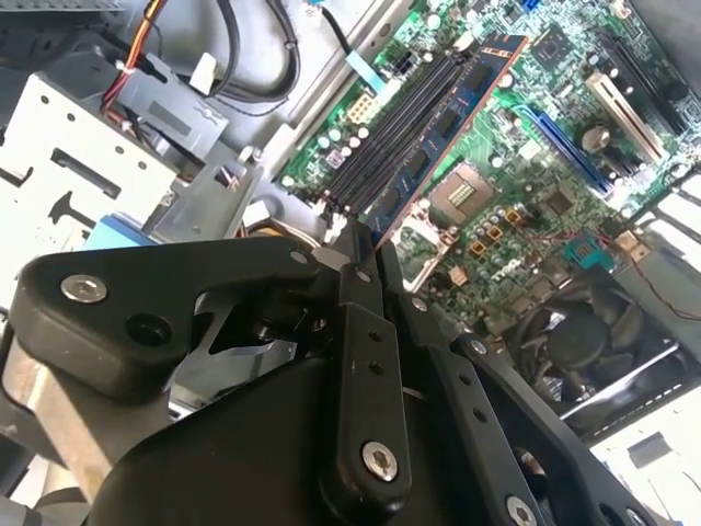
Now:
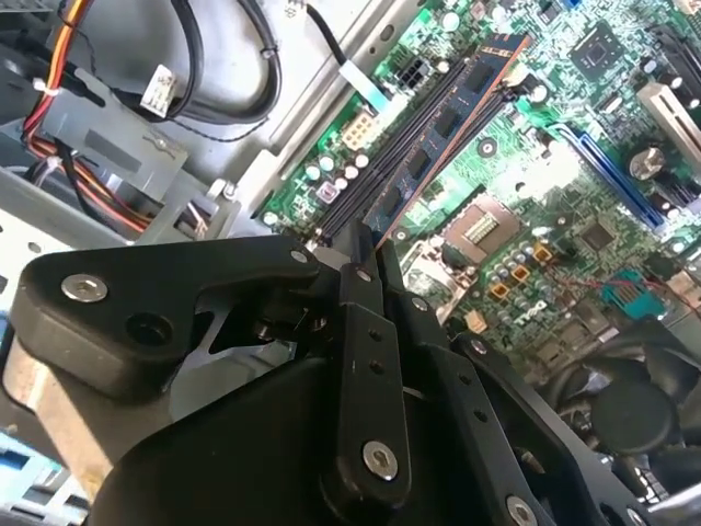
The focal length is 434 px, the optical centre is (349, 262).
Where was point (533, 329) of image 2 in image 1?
[508, 285]
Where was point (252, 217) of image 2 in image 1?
[272, 181]
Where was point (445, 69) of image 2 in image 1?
[429, 59]
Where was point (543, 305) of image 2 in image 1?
[516, 263]
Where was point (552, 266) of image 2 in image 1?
[521, 228]
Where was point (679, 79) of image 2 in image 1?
[616, 70]
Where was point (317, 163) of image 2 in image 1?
[326, 135]
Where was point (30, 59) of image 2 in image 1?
[112, 46]
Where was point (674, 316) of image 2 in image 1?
[621, 268]
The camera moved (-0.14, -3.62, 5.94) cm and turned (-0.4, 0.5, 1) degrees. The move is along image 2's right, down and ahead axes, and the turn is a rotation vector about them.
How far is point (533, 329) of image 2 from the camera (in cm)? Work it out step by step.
Match in image 1: (508, 285)
Lens distortion: small
With the camera's turn undone = (508, 285) rotated by (0.4, -0.5, -1) degrees = (504, 279)
Parallax in y = 279 − 329 = -50 px
Pixels from centre = 279 − 262 = 17 px
Depth = (focal length × move down − pixels from centre × move ahead) / parallax = (434 × (-3.62) − 17 × 5.94) / (-50) = (-1571.08 − 100.98) / (-50) = -1672.06 / (-50) = 33.4 cm
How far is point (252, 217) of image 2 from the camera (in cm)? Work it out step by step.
Match in image 1: (272, 181)
Lens distortion: small
With the camera's turn undone = (272, 181) rotated by (0.4, -0.5, -1) degrees = (267, 179)
Parallax in y = 179 − 217 = -38 px
Pixels from centre = 179 − 262 = -83 px
Depth = (focal length × move down − pixels from centre × move ahead) / parallax = (434 × (-3.62) − (-83) × 5.94) / (-38) = (-1571.08 − (-493.02)) / (-38) = -1078.06 / (-38) = 28.4 cm
